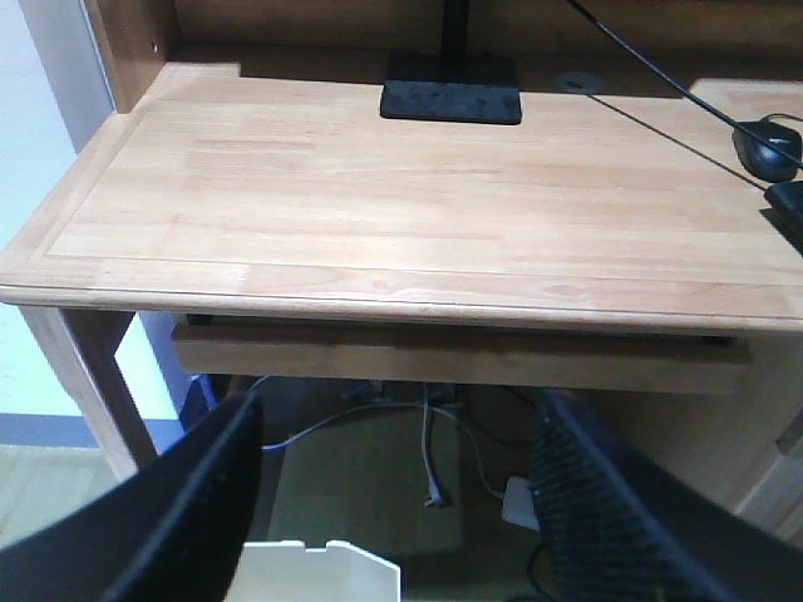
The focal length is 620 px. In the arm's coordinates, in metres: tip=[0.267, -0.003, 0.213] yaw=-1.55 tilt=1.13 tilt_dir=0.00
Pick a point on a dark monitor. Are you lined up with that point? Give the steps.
Dark monitor: pixel (629, 532)
Spot straight below the gripper: below the image
Error right in the image ≈ 0.025 m
Error up in the image ≈ -0.031 m (as if seen from straight overhead; perspective puts the point's pixel above the landing spot)
Image right, in the arm's axes = (cos(yaw), sin(yaw)) = (cos(-1.55), sin(-1.55)) = (0.021, -1.000)
Image up, in the arm's axes = (-sin(yaw), cos(yaw)) = (1.000, 0.021)
Move = error right * image right + error up * image up = 0.025 * (0.021, -1.000) + (-0.031) * (1.000, 0.021) = (-0.030, -0.026) m
New position = tip + move = (0.267, -0.003) + (-0.030, -0.026) = (0.237, -0.029) m
Length of the move = sqrt((-0.030)^2 + (-0.026)^2) = 0.040 m
Lined up (within 0.02 m)? 0.040 >= 0.02, so no
